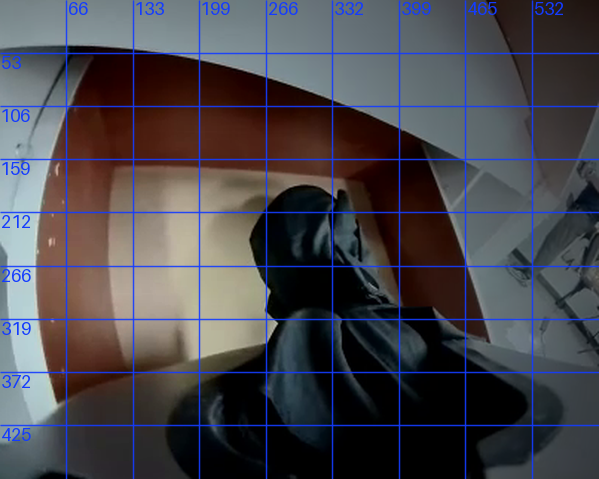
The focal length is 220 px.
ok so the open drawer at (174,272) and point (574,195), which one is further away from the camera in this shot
Point (574,195).
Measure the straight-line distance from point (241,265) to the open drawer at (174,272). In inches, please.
Around 2 in.
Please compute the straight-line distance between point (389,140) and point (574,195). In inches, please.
Around 95 in.
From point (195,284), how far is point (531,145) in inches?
Around 17 in.
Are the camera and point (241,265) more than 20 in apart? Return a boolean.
False
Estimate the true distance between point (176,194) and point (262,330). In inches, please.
Around 5 in.
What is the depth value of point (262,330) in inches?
Around 7 in.
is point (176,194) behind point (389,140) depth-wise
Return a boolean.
False
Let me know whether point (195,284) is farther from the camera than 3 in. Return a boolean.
True
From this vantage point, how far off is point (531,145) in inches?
Around 7 in.
